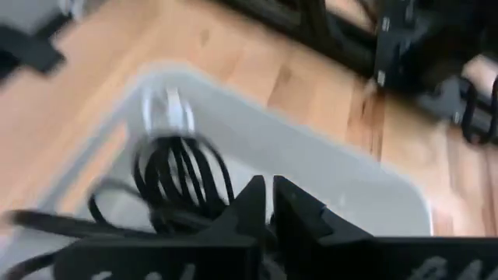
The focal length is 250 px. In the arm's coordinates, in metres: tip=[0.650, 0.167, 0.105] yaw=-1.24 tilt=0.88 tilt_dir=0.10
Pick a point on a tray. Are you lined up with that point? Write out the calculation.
Tray: pixel (327, 168)
Where the gripper would land if it went straight down: (223, 226)
Gap right in the picture ≈ 0.092 m
Gap up in the picture ≈ 0.054 m
Picture right, in the arm's axes = (cos(yaw), sin(yaw)) = (cos(-1.24), sin(-1.24)) = (0.325, -0.946)
Picture up, in the arm's axes = (-sin(yaw), cos(yaw)) = (0.946, 0.325)
Move = gap right · picture right + gap up · picture up = 0.092 · (0.325, -0.946) + 0.054 · (0.946, 0.325) = (0.081, -0.069) m
Target = tip + move = (0.650, 0.167) + (0.081, -0.069) = (0.731, 0.098) m
Length of the move = √(0.081² + (-0.069)²) = 0.106 m
Lined up (within 0.02 m)? 0.106 ≥ 0.02, so no
